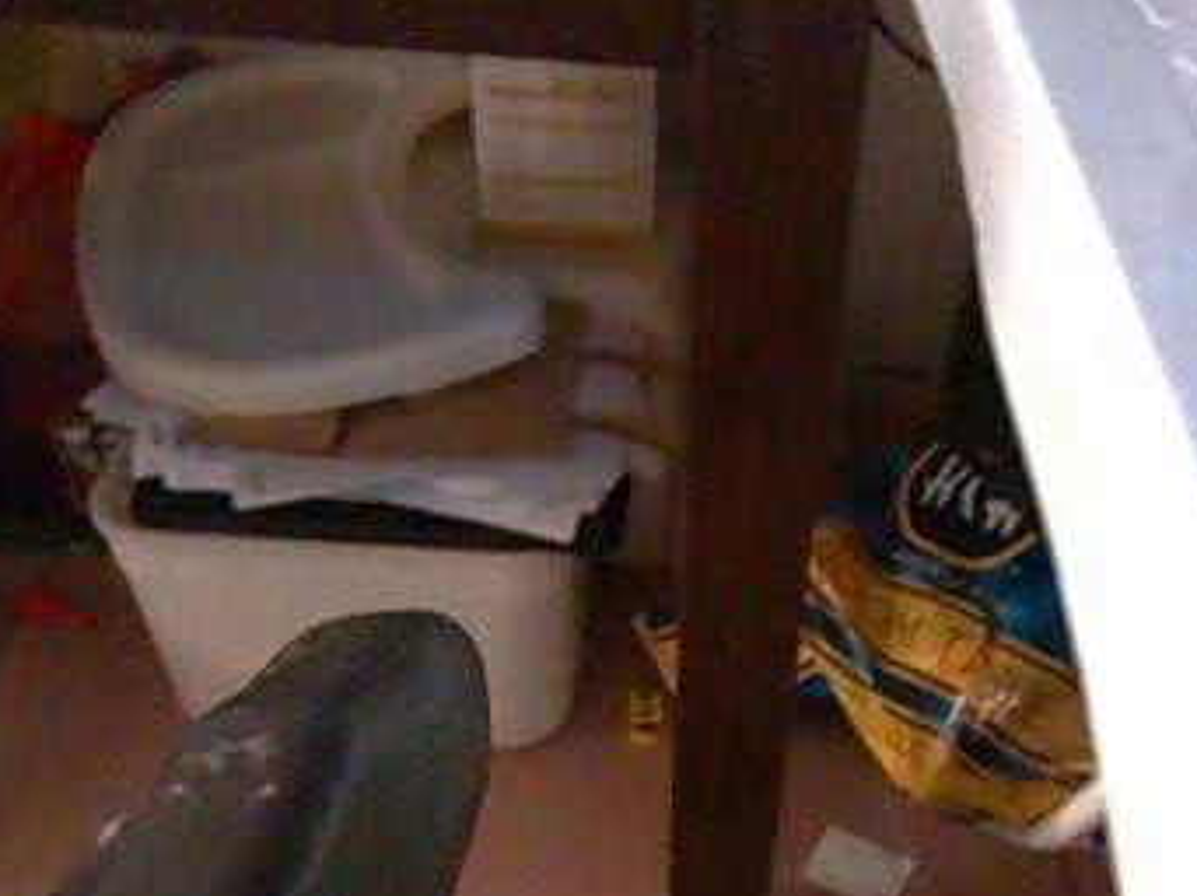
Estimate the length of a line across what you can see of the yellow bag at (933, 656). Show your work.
Physical size ≈ 24.7 cm
Edges: (892, 464), (968, 816)
Size in the image = √((968 − 892)² + (816 − 464)²) = 360 px
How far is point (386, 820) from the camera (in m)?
0.080
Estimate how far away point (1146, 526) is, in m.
0.178
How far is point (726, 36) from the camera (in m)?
0.472
